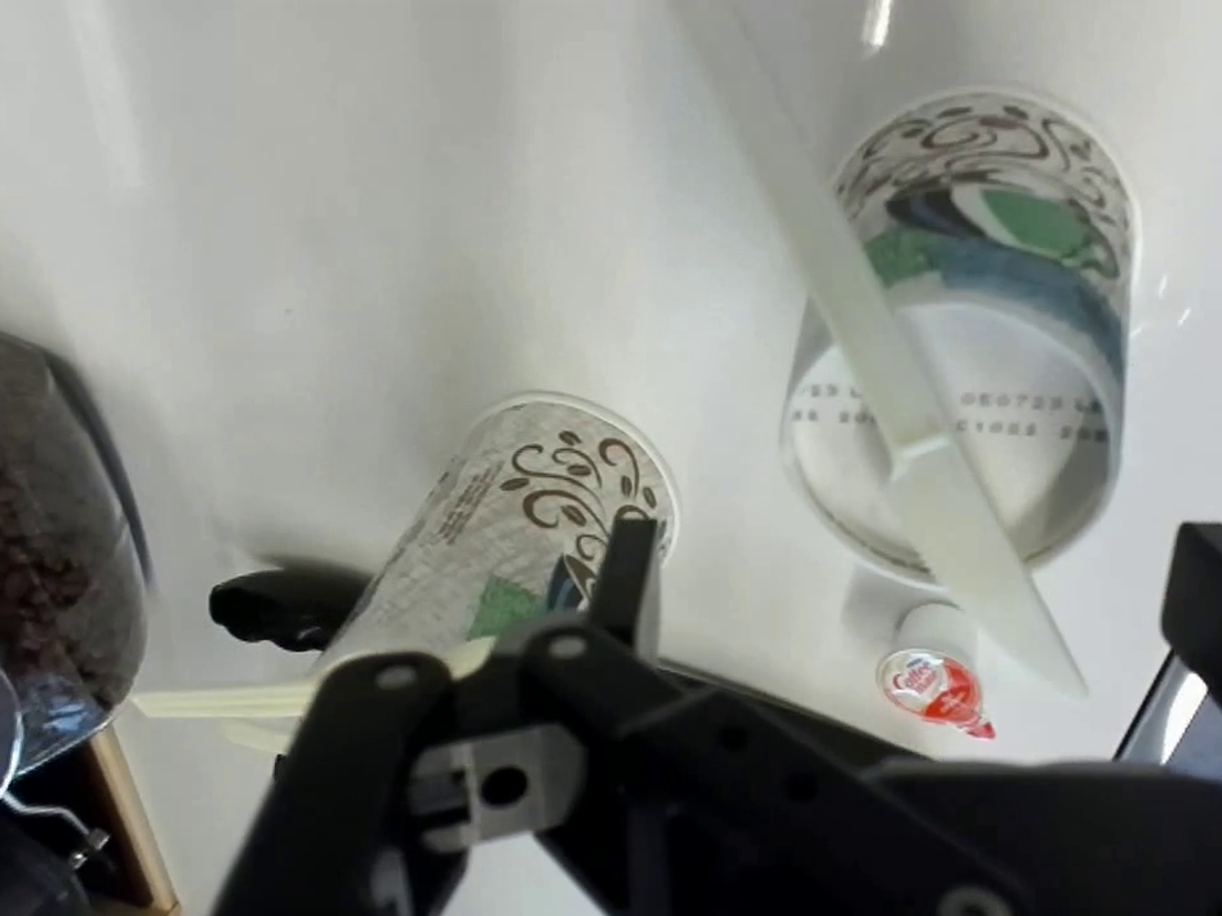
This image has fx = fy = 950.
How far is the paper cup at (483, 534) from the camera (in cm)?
30.8
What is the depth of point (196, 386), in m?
0.368
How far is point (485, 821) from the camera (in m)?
0.114
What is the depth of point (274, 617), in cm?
37.8
